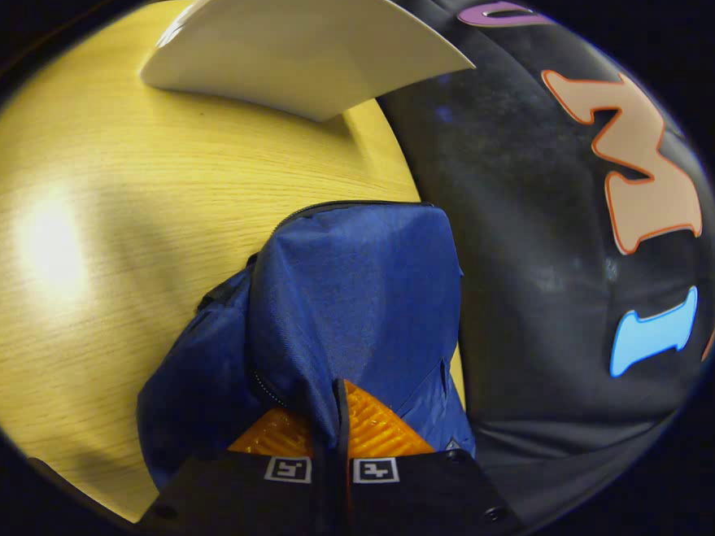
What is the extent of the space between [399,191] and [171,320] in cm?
44.1

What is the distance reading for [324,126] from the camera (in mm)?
311

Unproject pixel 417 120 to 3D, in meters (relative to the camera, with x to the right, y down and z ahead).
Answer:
(0.139, -0.366, 0.476)

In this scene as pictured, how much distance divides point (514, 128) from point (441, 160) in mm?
183

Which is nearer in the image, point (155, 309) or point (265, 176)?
point (155, 309)

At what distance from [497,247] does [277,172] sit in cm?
45.2

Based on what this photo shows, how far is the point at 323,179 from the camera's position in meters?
0.283

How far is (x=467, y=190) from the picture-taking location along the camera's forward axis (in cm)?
48.1

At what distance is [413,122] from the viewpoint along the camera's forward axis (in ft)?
1.590

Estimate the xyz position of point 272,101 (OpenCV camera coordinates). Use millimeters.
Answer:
(-87, -209, 218)

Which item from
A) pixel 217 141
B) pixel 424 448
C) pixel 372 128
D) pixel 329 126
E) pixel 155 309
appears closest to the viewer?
pixel 424 448

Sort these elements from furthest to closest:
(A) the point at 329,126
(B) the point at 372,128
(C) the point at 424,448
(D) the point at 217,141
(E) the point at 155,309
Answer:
1. (B) the point at 372,128
2. (A) the point at 329,126
3. (D) the point at 217,141
4. (E) the point at 155,309
5. (C) the point at 424,448

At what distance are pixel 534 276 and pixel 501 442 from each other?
657mm

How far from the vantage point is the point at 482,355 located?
0.596 meters

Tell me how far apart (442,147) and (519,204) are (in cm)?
20.4

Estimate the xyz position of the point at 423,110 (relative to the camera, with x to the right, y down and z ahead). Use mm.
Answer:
(151, -389, 455)

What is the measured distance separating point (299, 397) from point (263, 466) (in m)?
0.041

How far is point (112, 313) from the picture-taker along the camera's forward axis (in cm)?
9.5

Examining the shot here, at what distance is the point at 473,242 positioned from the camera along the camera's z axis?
51.7cm

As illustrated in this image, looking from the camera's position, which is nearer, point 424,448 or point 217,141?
point 424,448

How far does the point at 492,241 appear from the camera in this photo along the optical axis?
0.488 m

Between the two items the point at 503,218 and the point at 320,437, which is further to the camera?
the point at 503,218

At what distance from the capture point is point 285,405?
95 mm
